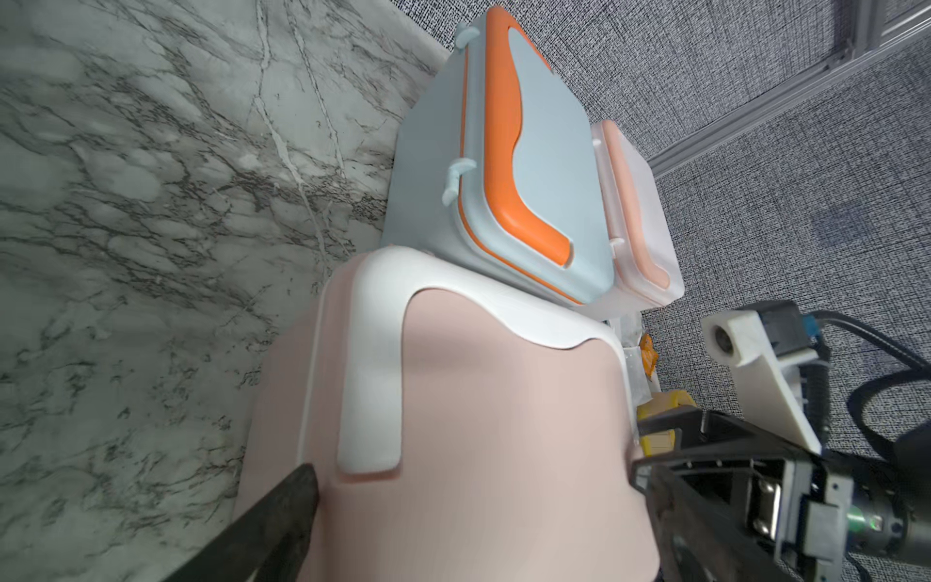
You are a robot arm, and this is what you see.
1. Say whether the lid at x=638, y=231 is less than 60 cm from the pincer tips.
Yep.
